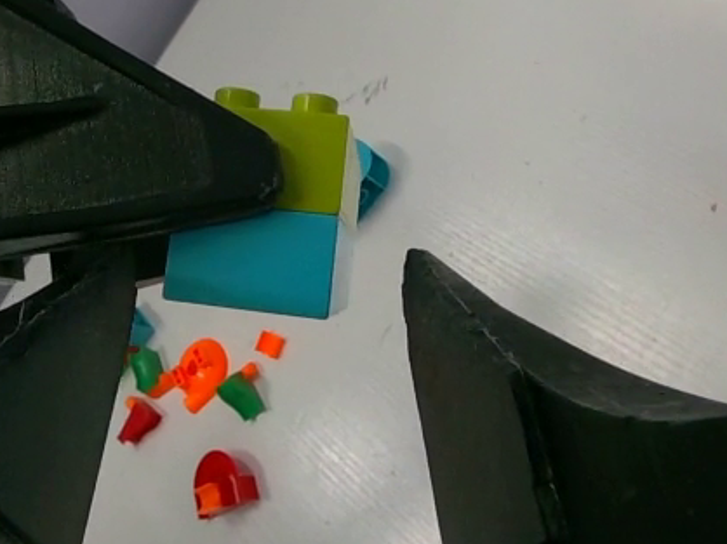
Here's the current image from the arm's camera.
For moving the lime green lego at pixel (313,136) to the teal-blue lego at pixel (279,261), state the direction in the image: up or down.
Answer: down
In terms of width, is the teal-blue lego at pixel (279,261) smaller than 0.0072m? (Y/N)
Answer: N
